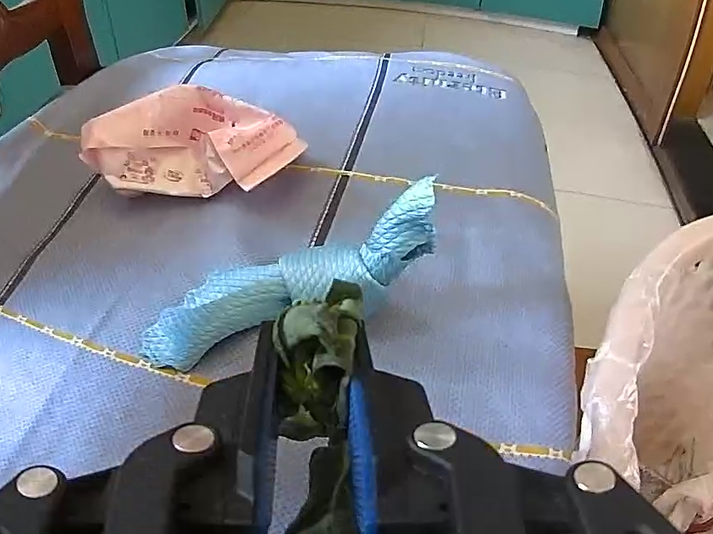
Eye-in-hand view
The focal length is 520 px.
Is the pink wrapper narrow enough for the fingers, given they open to 4in?
a. Yes
b. No
Answer:
a
Would the pink wrapper have to shift to the right or to the left to be centred horizontally in the shot?
a. left
b. right
Answer:
b
On screen, must the knotted blue rag move down or up to reach the pink wrapper?
a. up
b. down
Answer:
a
Assuming the camera doesn't move, which way should the knotted blue rag be pushed sideways so it sits in the horizontal centre of the image?
a. right
b. left
Answer:
a
